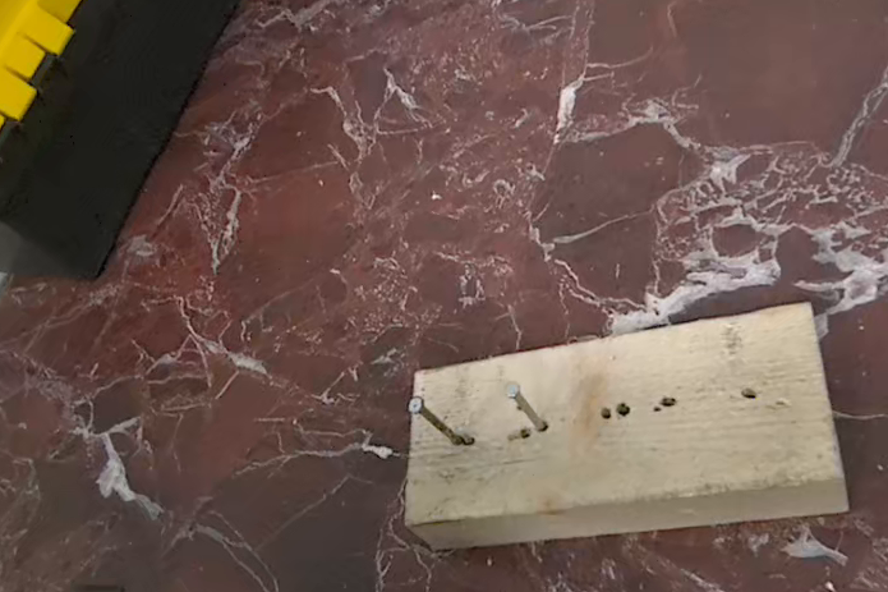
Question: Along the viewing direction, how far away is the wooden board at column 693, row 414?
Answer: 15.4 inches

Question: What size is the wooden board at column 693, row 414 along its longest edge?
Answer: 7.8 inches

